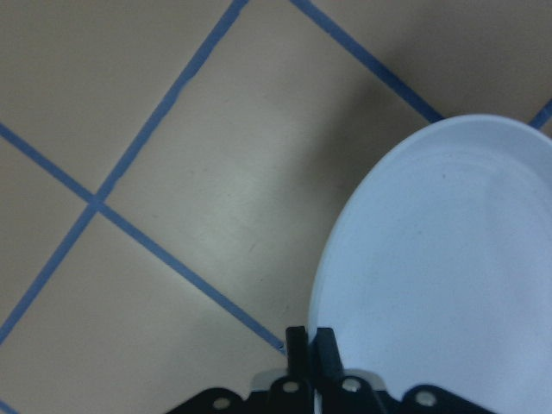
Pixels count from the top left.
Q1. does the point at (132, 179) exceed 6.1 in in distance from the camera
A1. Yes

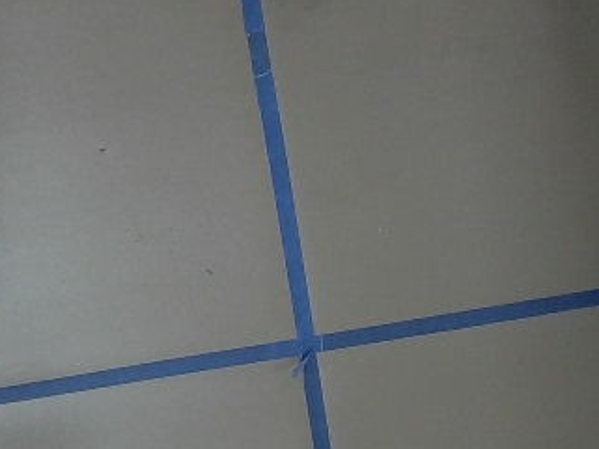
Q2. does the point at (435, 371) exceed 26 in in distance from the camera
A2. No

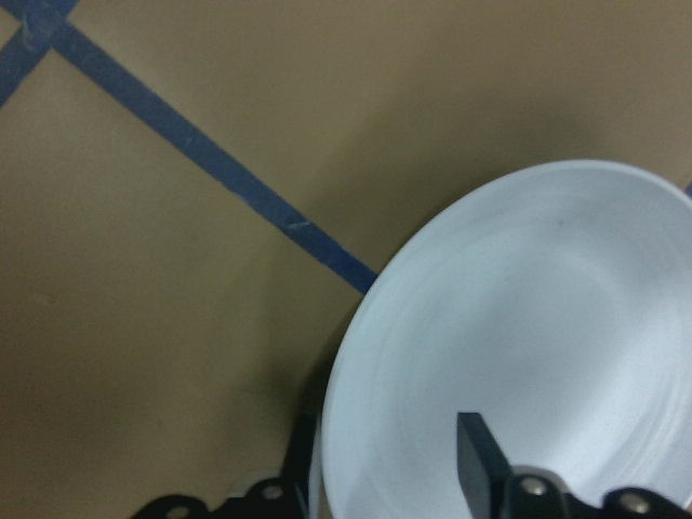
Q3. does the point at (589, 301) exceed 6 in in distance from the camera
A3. Yes

